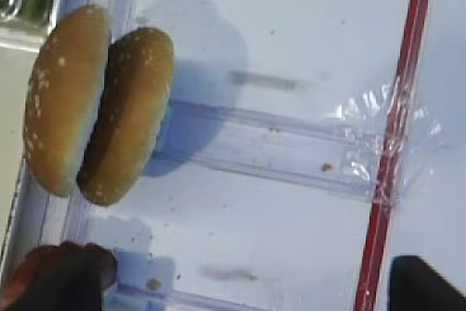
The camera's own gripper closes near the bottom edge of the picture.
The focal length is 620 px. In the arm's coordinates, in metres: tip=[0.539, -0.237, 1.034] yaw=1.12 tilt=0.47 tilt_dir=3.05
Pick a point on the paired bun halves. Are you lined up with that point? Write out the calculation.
Paired bun halves: pixel (99, 116)
Spot straight below the gripper: (315, 217)
Gap right in the image: about -0.088 m
Gap up in the image: about 0.049 m
Image right, in the arm's axes = (cos(yaw), sin(yaw)) = (cos(1.12), sin(1.12)) = (0.436, 0.900)
Image up, in the arm's axes = (-sin(yaw), cos(yaw)) = (-0.900, 0.436)
Move = gap right * image right + gap up * image up = -0.088 * (0.436, 0.900) + 0.049 * (-0.900, 0.436) = (-0.082, -0.058) m
New position = tip + move = (0.539, -0.237) + (-0.082, -0.058) = (0.457, -0.295) m
Distance to move = sqrt((-0.082)^2 + (-0.058)^2) = 0.100 m
Lined up (within 0.02 m)? 0.100 >= 0.02, so no
